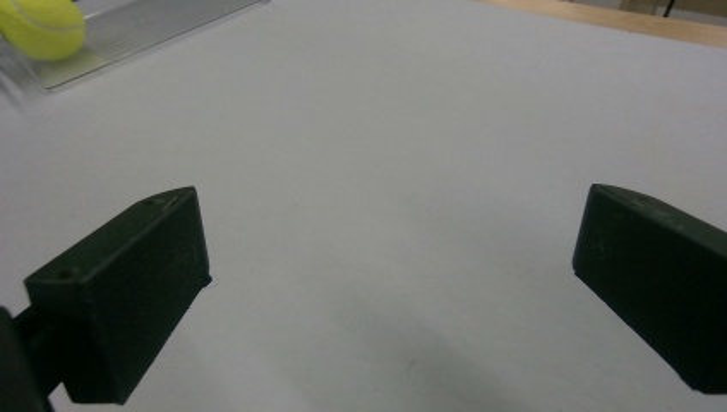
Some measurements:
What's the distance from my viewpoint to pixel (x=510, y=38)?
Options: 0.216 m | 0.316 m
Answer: 0.316 m
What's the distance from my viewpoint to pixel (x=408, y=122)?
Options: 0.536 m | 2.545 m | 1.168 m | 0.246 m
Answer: 0.246 m
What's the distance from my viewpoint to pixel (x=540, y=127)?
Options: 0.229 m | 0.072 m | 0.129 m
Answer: 0.229 m
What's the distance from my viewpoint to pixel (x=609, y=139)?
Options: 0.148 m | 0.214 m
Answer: 0.214 m
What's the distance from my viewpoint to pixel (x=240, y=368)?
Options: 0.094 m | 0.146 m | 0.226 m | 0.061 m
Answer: 0.146 m
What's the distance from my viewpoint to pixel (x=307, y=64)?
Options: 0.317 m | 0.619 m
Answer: 0.317 m
